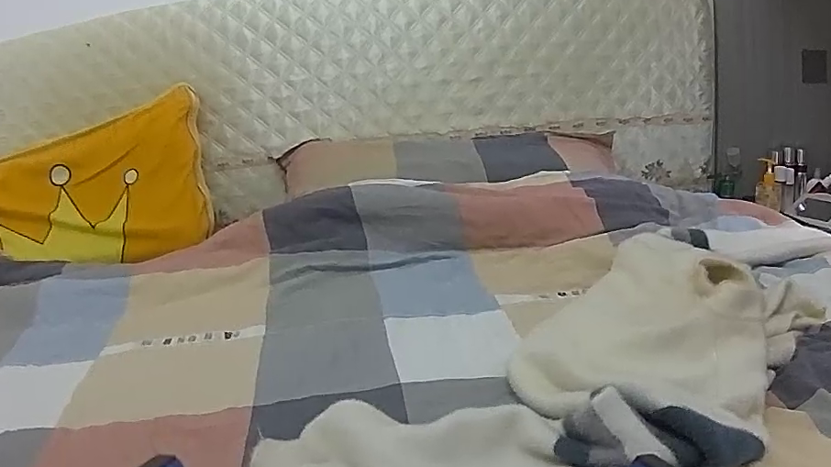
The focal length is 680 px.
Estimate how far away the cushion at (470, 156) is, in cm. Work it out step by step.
True size ≈ 71.0 cm
Opposite edges: (284, 169), (608, 147)
Size in pixels = sqrt((608 - 284)^2 + (169 - 147)^2) = 325 px
Depth = focal length * true size / size in pixels = 680 * 71.0 / 325 = 148.6 cm
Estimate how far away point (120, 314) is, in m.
1.01
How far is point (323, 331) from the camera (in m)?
0.90
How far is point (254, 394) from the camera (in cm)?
74.7
